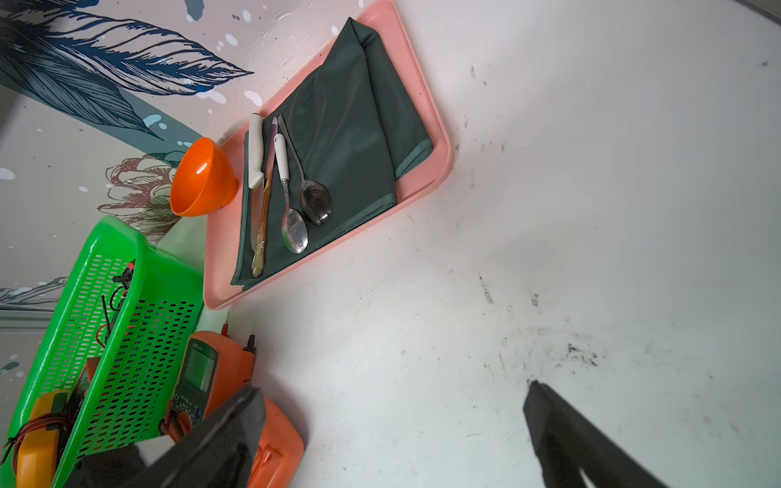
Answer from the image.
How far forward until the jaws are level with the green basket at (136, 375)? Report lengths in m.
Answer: 0.171 m
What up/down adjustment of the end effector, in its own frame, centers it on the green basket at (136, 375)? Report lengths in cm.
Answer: 20.5 cm down
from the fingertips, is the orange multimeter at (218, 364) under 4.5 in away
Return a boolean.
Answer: false
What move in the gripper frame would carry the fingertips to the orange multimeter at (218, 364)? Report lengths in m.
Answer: 0.181 m to the left, 0.145 m down and 0.135 m forward
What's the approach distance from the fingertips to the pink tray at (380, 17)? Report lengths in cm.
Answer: 35.5 cm
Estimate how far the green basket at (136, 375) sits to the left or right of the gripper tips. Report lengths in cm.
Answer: 32.2 cm to the left
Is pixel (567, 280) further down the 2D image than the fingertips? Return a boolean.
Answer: false
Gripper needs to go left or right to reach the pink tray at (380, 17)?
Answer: left
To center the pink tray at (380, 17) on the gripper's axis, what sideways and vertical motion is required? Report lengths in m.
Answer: 0.017 m to the left and 0.168 m up
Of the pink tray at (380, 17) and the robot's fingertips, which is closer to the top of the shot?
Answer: the pink tray at (380, 17)
